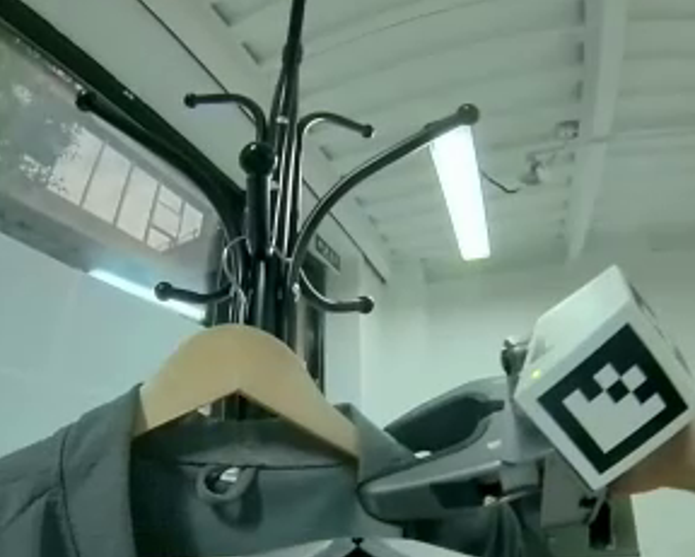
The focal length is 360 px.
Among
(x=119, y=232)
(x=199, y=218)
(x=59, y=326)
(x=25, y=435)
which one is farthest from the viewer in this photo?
(x=199, y=218)

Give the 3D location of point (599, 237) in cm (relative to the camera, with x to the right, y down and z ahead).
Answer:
(212.6, -44.0, 278.9)

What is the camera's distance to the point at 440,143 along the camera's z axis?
4.998 feet

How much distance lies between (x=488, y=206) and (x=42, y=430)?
9.164ft

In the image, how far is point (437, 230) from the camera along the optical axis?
289.8 centimetres

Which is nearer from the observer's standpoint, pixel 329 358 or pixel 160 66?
pixel 160 66

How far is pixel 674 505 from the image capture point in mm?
1683

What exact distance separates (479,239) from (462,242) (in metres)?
0.10

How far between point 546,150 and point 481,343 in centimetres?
155.8

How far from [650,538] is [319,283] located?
10.203ft

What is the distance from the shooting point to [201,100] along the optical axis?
49.7 centimetres

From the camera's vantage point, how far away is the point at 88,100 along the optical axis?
0.29 m

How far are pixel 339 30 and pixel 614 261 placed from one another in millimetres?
2635

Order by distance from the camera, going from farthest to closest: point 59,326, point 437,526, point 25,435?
point 59,326 → point 25,435 → point 437,526

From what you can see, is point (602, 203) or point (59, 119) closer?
point (59, 119)

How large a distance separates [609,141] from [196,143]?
2105 mm

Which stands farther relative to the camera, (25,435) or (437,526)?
(25,435)

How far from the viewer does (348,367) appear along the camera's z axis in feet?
7.91

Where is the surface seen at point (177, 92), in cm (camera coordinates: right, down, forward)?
(-73.2, -83.9, 151.6)

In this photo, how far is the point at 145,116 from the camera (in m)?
1.54

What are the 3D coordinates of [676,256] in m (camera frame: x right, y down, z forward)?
(2.695, -0.329, 2.440)

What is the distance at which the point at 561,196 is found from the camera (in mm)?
2433

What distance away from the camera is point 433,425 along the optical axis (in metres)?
0.24
